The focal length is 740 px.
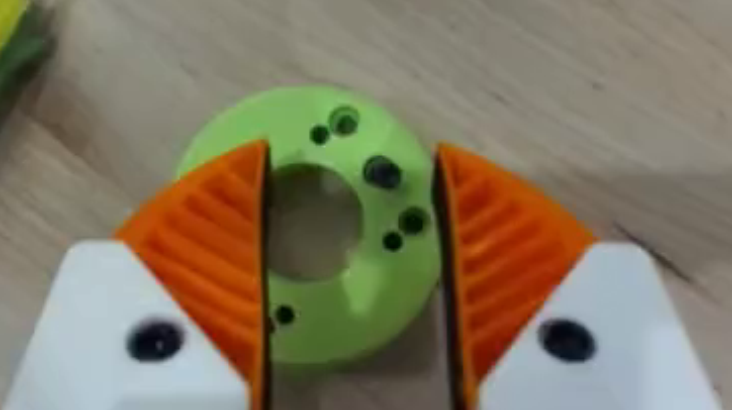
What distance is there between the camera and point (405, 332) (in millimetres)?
245

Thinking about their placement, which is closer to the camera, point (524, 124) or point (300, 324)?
point (300, 324)

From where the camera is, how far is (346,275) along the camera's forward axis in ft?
0.745

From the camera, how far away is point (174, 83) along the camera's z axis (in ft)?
0.829

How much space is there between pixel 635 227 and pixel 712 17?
76mm

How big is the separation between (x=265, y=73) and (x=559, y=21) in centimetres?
10.2

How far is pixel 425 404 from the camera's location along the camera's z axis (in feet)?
0.797

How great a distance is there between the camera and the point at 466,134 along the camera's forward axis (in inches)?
9.76

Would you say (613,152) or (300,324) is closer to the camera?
(300,324)

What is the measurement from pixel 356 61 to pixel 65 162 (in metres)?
0.106

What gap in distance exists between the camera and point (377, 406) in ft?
0.799

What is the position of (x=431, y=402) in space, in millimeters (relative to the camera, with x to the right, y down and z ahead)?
(21, 63, 243)

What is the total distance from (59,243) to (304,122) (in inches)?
3.76

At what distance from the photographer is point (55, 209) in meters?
0.251

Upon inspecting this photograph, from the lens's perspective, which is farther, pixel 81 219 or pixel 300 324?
pixel 81 219

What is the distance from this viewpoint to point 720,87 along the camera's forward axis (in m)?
0.247

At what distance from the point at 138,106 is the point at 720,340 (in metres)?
0.206

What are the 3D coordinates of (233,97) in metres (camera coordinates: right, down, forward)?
(-0.046, -0.037, 0.252)

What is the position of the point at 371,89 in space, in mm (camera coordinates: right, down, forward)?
(2, -39, 251)

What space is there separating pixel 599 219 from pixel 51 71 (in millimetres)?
194

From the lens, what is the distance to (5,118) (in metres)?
0.253
